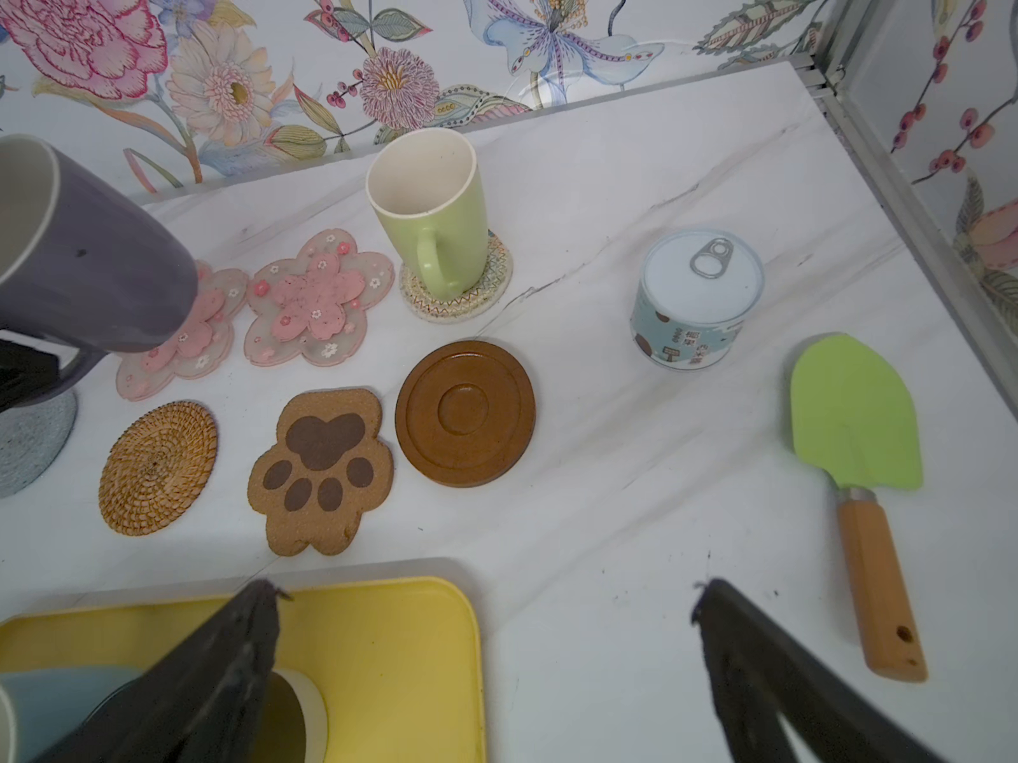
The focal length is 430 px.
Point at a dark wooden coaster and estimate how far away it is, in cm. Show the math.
Location: (467, 406)
Edges: (465, 341), (465, 486)
Apparent span = 486 − 341 = 145 px
Physical span ≈ 10.9 cm
Depth = focal length × physical span / apparent span = 430 × 10.9 / 145 = 32.3 cm
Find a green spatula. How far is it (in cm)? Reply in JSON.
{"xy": [852, 409], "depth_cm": 27.8}
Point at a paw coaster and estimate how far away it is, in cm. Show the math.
Location: (322, 478)
Edges: (319, 391), (321, 552)
Apparent span = √((321 − 319)² + (552 − 391)²) = 161 px
Physical span ≈ 11.9 cm
Depth = focal length × physical span / apparent span = 430 × 11.9 / 161 = 31.8 cm
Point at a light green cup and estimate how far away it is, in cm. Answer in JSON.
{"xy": [424, 181], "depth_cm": 33.9}
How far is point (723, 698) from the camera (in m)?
0.085
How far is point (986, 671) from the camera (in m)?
0.219
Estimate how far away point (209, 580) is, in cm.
31.7
